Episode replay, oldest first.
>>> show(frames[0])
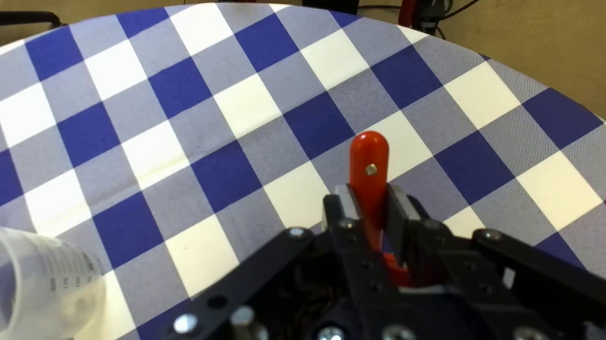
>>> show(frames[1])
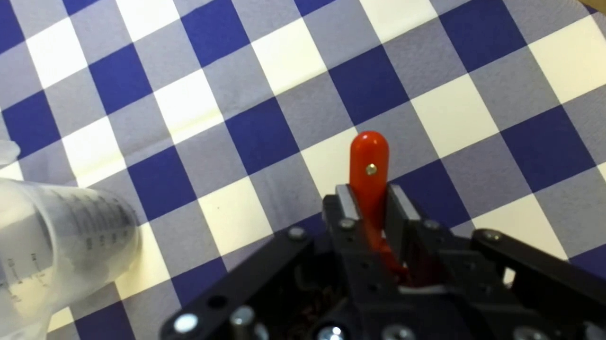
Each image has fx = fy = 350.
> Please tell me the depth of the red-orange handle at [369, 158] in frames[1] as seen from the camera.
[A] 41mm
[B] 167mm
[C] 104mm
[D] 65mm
B
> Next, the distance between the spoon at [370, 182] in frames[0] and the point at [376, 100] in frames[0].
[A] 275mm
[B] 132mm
B
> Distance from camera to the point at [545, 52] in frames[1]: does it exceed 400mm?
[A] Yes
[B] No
B
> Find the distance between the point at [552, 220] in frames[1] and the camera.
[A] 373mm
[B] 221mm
B
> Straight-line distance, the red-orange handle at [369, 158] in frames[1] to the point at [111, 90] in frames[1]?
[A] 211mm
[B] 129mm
A
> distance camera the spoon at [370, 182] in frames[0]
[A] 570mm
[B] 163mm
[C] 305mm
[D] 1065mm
B
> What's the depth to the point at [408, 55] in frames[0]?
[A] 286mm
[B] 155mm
A
